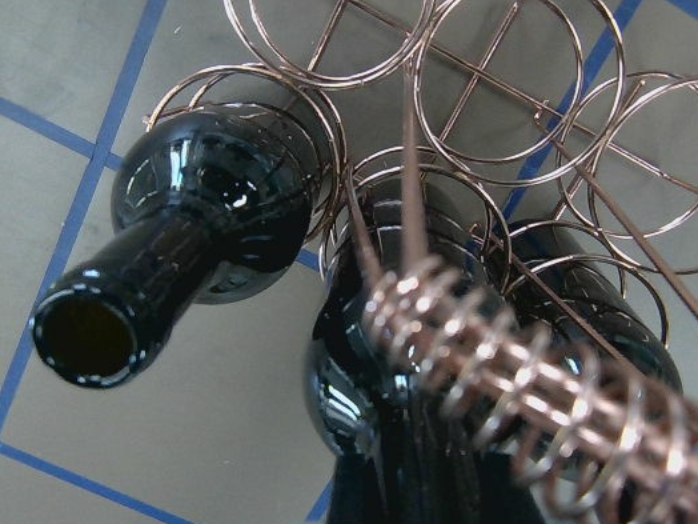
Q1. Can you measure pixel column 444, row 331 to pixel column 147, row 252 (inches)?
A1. 3.0 inches

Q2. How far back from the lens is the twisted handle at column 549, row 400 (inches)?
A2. 4.5 inches

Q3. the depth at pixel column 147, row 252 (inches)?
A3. 6.1 inches

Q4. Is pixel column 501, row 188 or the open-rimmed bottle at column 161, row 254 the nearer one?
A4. the open-rimmed bottle at column 161, row 254

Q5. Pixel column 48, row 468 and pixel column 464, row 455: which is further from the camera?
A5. pixel column 48, row 468

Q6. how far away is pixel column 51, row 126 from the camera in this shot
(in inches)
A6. 15.1 inches

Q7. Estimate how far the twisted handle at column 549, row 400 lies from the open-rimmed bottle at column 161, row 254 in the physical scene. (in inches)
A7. 3.9 inches

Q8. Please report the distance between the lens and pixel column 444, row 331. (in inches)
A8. 5.0 inches

